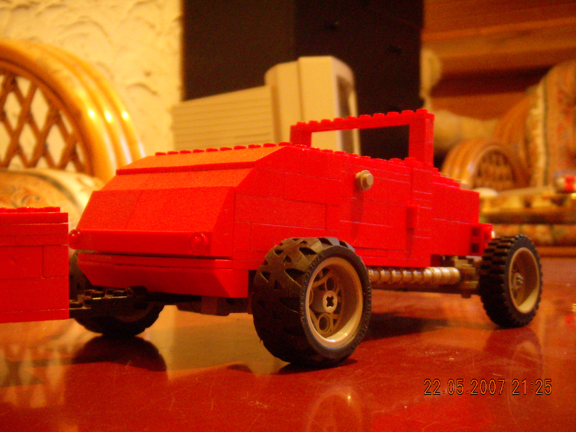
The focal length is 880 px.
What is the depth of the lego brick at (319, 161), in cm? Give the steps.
Edges: (300, 160), (341, 165)
Physical span ≈ 1.6 cm
Apparent span = sqrt((341 - 300)^2 + (165 - 160)^2) = 41 px
Depth = focal length * physical span / apparent span = 880 * 1.6 / 41 = 34.3 cm
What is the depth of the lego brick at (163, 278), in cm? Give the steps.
Edges: (80, 267), (247, 286)
Physical span ≈ 6.2 cm
Apparent span = sqrt((247 - 80)^2 + (286 - 267)^2) = 168 px
Depth = focal length * physical span / apparent span = 880 * 6.2 / 168 = 32.5 cm
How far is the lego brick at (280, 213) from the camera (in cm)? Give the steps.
Edges: (234, 207), (325, 216)
Physical span ≈ 3.3 cm
Apparent span = sqrt((325 - 234)^2 + (216 - 207)^2) = 91 px
Depth = focal length * physical span / apparent span = 880 * 3.3 / 91 = 31.9 cm
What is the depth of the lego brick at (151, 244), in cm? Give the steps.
Edges: (69, 241), (231, 245)
Physical span ≈ 5.9 cm
Apparent span = sqrt((231 - 69)^2 + (245 - 241)^2) = 162 px
Depth = focal length * physical span / apparent span = 880 * 5.9 / 162 = 32.0 cm
